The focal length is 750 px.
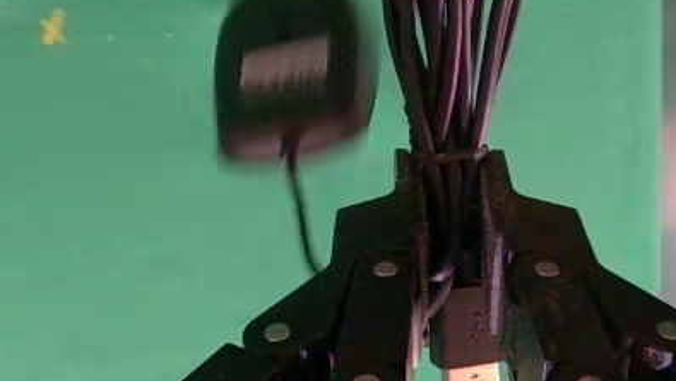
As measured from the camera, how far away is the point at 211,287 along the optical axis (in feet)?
1.346

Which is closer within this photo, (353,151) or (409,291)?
(409,291)

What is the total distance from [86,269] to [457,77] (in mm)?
291

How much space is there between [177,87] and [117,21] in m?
0.041

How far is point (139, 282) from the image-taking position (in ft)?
1.302

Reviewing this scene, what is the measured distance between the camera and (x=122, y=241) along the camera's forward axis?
1.272ft

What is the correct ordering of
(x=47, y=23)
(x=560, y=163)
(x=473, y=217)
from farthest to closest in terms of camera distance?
(x=560, y=163)
(x=47, y=23)
(x=473, y=217)

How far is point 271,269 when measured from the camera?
16.46 inches

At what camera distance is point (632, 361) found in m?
0.098

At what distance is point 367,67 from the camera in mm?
399

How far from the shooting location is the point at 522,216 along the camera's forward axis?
0.420 feet

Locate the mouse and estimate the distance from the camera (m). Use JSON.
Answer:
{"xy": [291, 70], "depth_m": 0.387}

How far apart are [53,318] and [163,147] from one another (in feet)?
0.336

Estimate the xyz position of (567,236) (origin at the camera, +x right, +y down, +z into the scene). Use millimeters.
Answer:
(38, 8, 121)

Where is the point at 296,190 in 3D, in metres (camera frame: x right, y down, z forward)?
(-0.021, 0.000, 0.408)

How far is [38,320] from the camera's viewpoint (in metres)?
0.387

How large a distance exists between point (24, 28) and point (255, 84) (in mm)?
108

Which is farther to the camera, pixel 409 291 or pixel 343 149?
pixel 343 149
